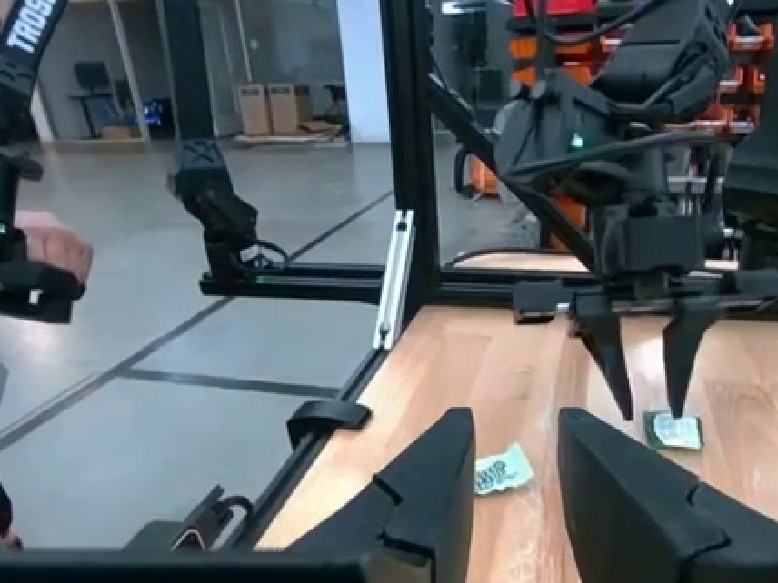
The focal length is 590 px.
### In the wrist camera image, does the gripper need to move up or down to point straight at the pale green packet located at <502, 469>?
down

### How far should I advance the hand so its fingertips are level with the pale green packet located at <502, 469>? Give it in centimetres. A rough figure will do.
about 24 cm

